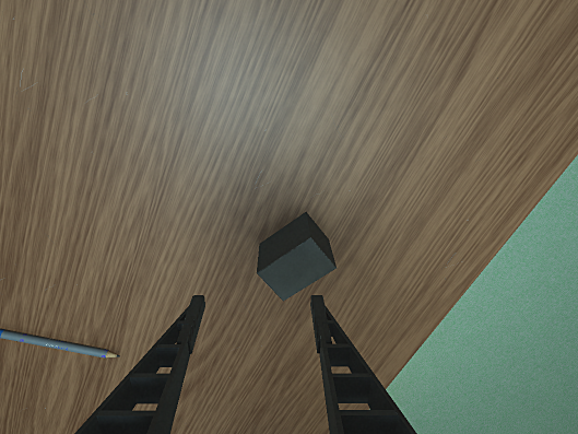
viewer distance to the block located at x=295, y=257	23.6 centimetres
the pen located at x=50, y=342 depth	31.3 centimetres
distance from camera to the point at x=252, y=153	24.6 centimetres
the point at x=240, y=284 camera distance	29.8 centimetres
the point at x=515, y=92 z-depth	23.4 centimetres
the point at x=495, y=350 range from camera	147.0 centimetres
estimated depth of the point at x=181, y=14	20.5 centimetres
estimated depth of the point at x=486, y=427	168.8 centimetres
